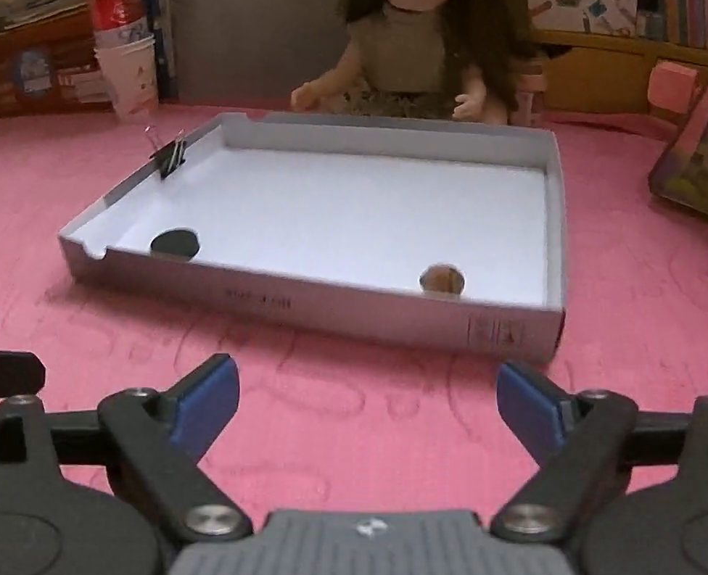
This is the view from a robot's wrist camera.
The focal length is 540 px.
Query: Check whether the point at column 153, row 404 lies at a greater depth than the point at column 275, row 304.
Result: no
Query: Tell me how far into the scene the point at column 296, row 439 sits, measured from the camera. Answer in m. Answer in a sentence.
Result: It's about 0.231m away.
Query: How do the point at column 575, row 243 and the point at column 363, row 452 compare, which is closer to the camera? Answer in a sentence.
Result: The point at column 363, row 452 is the nearer one.
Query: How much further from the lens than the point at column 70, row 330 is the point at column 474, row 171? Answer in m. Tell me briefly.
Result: by 0.127m
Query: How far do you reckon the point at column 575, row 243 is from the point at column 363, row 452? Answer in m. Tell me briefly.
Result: Best guess: 0.206m.
